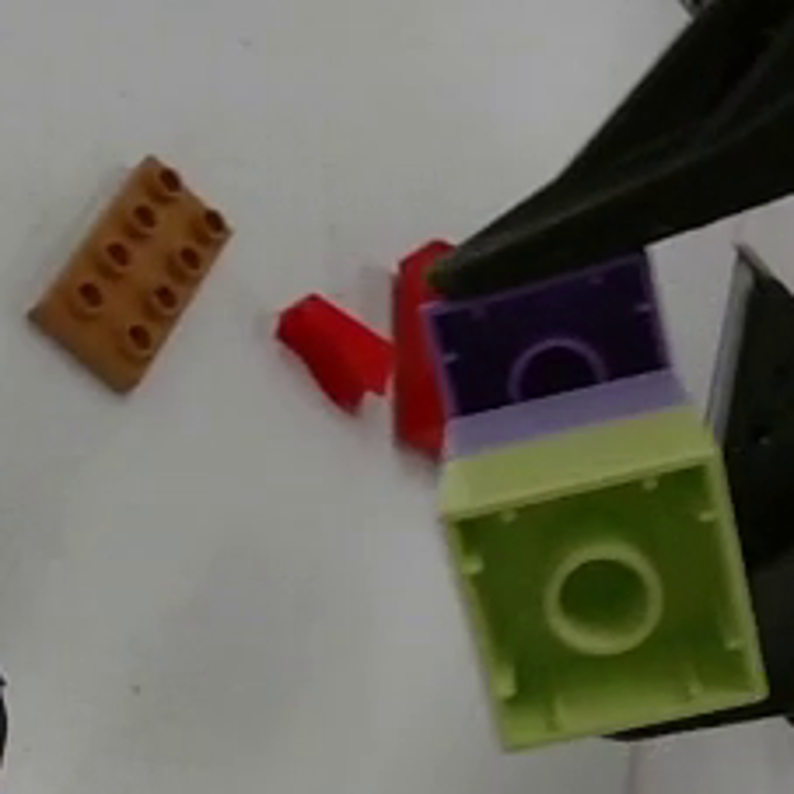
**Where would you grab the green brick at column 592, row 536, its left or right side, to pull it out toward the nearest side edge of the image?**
right

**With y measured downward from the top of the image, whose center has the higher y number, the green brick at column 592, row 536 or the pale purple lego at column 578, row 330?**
the green brick

